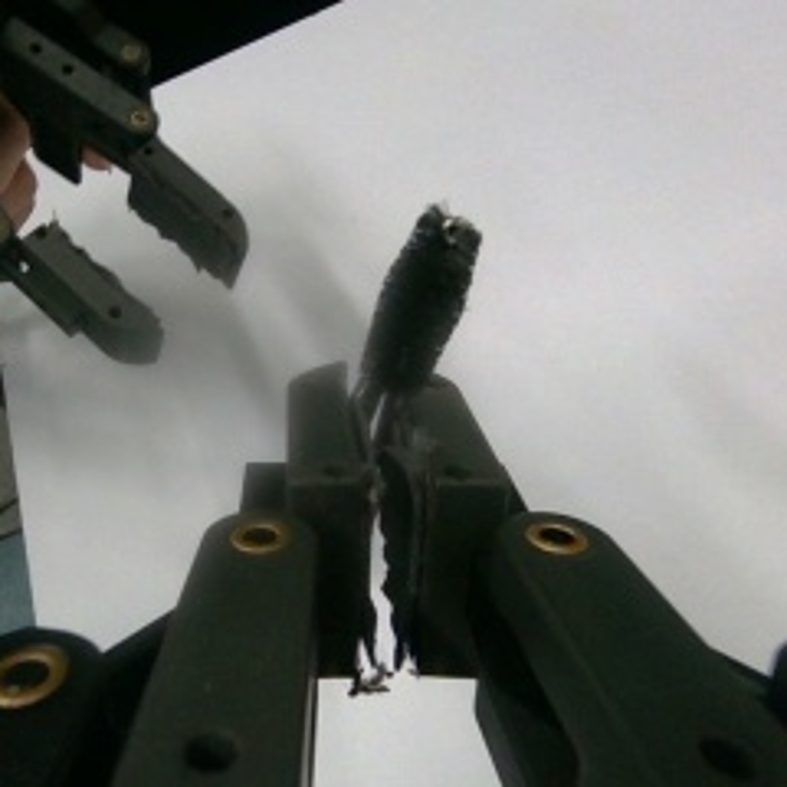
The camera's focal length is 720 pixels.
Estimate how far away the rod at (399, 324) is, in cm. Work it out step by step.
Real size ~ 1.0 cm
Edge pixels: (374, 312), (445, 347)
Size in the image = sqrt((445 - 374)**2 + (347 - 312)**2) = 79 px
Depth = focal length * real size / size in the image = 720 * 1.0 / 79 = 9.1 cm
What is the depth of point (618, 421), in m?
0.23
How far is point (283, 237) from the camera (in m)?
0.34
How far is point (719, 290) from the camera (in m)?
0.25
